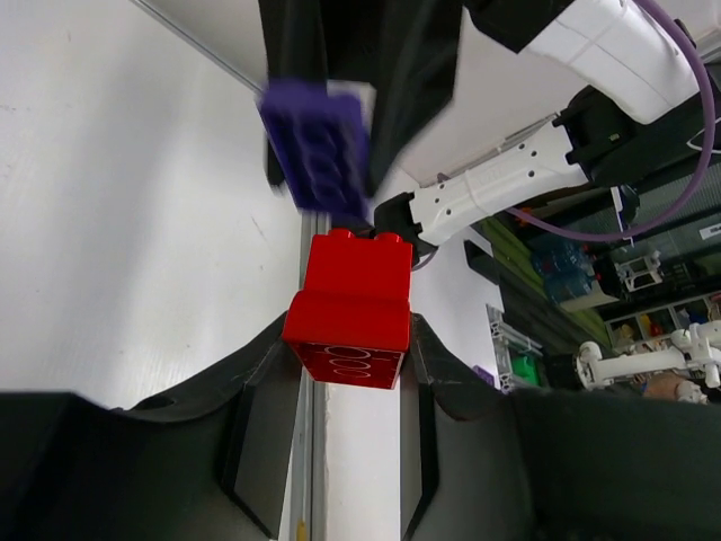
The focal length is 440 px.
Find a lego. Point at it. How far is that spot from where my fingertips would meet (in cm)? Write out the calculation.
Where the fingertips would meet: pixel (342, 324), depth ≈ 14.9 cm
Lego: pixel (346, 329), depth ≈ 11.4 cm
Ahead = object depth - fingertip depth = 11.4 - 14.9 = -3.5 cm
Right of the fingertips ≈ 0.2 cm
Down from the fingertips ≈ -0.3 cm
Distance = √(ahead² + right² + down²) = √((-3.5)² + 0.2² + (-0.3)²) = 3.5 cm
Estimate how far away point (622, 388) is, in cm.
102.0
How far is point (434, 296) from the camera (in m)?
0.832
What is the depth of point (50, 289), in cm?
35.4
